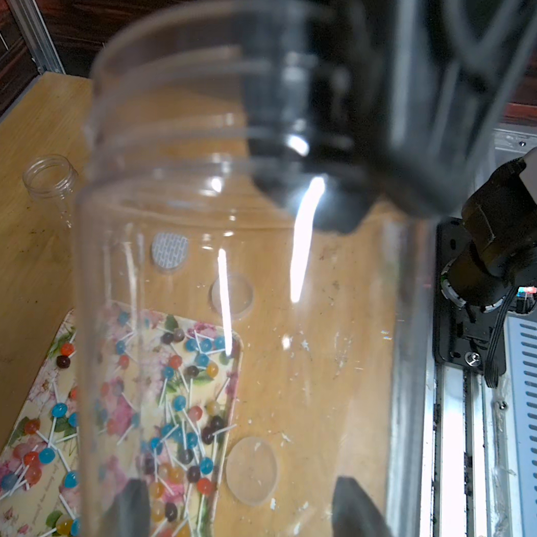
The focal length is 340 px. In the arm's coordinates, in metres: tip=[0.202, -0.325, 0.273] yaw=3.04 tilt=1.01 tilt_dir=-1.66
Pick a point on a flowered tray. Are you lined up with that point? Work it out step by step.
Flowered tray: at (23, 528)
Where the gripper would land if lowered vertically: (241, 514)
Offset right in the image: about -0.048 m
Offset up in the image: about -0.008 m
Image right, in the arm's axes = (cos(yaw), sin(yaw)) = (cos(3.04), sin(3.04)) = (-0.995, 0.101)
Image up, in the arm's axes = (-sin(yaw), cos(yaw)) = (-0.101, -0.995)
Move = offset right * image right + offset up * image up = -0.048 * (-0.995, 0.101) + (-0.008) * (-0.101, -0.995) = (0.049, 0.003) m
Target = tip + move = (0.202, -0.325) + (0.049, 0.003) = (0.251, -0.322) m
Length of the move = sqrt(0.049^2 + 0.003^2) = 0.049 m
Lined up (within 0.02 m)? 0.049 >= 0.02, so no
